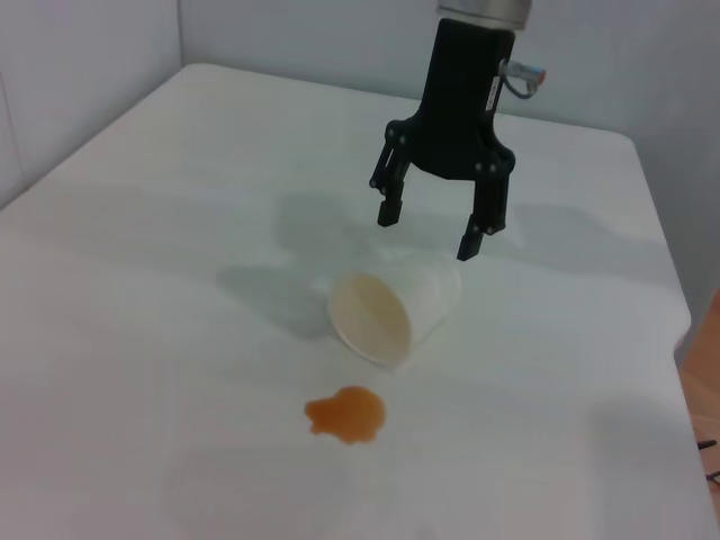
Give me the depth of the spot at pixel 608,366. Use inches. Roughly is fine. 20 inches
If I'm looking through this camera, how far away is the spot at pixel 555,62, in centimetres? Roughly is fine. 87 centimetres
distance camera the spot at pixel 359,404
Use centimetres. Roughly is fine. 46 centimetres
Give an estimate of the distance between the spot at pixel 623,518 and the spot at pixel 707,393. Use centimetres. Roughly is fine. 151 centimetres
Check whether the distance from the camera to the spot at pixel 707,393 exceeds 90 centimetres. Yes
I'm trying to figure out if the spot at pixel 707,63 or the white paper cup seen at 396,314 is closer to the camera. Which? The white paper cup seen at 396,314
